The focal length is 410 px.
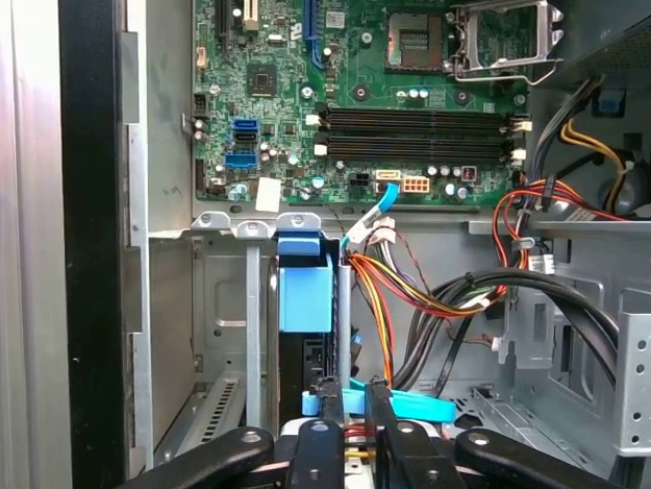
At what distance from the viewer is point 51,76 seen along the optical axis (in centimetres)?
30.8

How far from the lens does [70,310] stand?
0.474 feet

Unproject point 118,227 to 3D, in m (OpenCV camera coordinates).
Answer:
(-0.074, -0.006, 0.146)

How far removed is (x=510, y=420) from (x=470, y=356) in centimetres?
5.7

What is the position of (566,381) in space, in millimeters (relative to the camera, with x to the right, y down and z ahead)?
(196, 111, 332)

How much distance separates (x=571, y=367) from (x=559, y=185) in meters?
0.15

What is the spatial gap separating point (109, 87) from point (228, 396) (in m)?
0.21

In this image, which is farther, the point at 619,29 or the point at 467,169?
the point at 467,169

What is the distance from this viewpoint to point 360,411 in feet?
0.54

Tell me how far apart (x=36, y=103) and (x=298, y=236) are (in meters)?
0.27

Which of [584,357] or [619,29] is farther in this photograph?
[584,357]

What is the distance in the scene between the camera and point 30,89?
307mm

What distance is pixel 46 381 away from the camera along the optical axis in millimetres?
317

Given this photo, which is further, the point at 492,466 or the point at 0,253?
the point at 0,253

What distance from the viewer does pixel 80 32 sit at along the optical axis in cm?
13.9

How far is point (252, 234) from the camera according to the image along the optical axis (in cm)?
16.3

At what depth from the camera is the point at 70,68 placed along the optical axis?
14.0 centimetres
